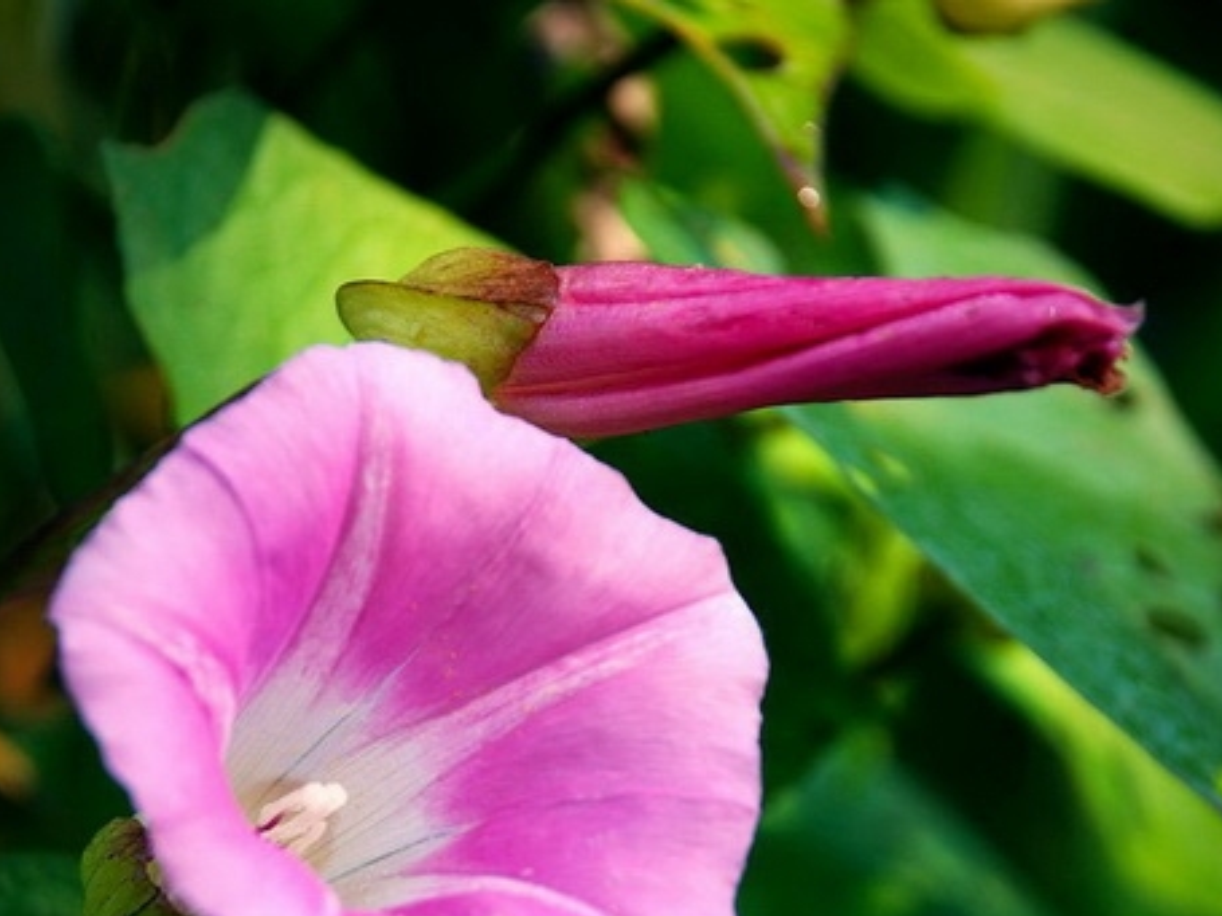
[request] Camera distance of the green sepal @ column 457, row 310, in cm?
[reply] The depth is 23.6 cm.
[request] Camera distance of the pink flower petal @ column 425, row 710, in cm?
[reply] The depth is 23.4 cm.
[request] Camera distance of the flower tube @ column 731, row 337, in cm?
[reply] The depth is 23.0 cm.
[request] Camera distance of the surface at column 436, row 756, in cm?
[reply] The depth is 23.4 cm.
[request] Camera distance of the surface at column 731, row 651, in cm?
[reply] The depth is 22.6 cm.
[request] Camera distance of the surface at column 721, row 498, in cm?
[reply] The depth is 31.7 cm.
